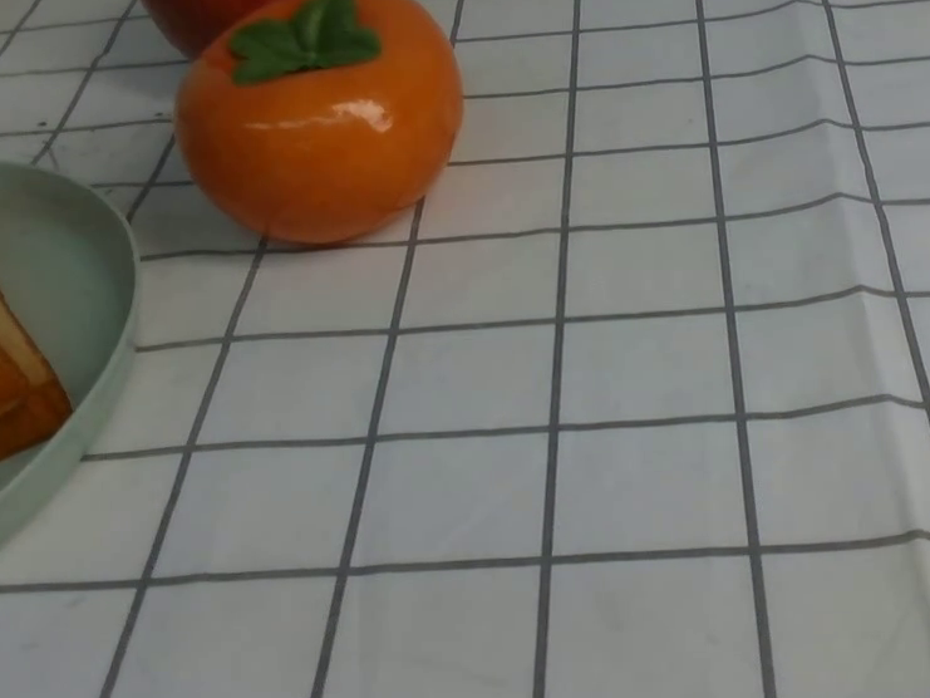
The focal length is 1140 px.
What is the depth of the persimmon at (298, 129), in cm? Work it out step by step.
Real size ≈ 8.4 cm
Endpoints: (201, 188), (448, 40)
Apparent size = √((448 − 201)² + (188 − 40)²) = 288 px
Depth = focal length × real size / apparent size = 1140 × 8.4 / 288 = 33.2 cm
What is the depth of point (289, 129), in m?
0.312
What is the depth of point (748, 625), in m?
0.244
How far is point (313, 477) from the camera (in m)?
0.286
